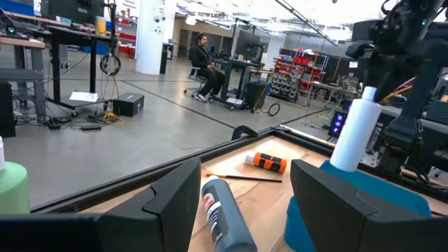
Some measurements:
[request] Robot, is the white bottle at (356, 133) under 20 centimeters from your finger tips? Return a boolean.
[reply] false
